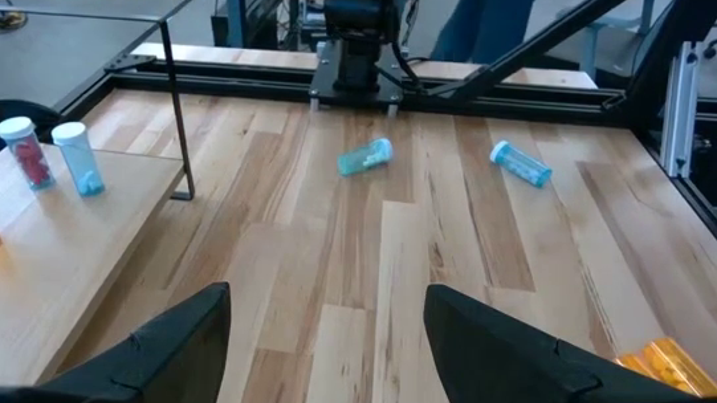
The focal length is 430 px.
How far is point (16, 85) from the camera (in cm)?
252.7
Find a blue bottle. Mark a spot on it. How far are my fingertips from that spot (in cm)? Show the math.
Where the fingertips would meet: at (336, 305), depth ~ 11.0 cm
Blue bottle: at (508, 155), depth ~ 48.0 cm
Forward = object depth - fingertip depth = 48.0 - 11.0 = 37.0 cm
Right of the fingertips ~ 22.7 cm
Down from the fingertips ~ -10.3 cm
Distance = sqrt(forward**2 + right**2 + down**2) = sqrt(37.0**2 + 22.7**2 + (-10.3)**2) = 44.6 cm
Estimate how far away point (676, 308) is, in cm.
34.4
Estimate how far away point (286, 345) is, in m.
0.321
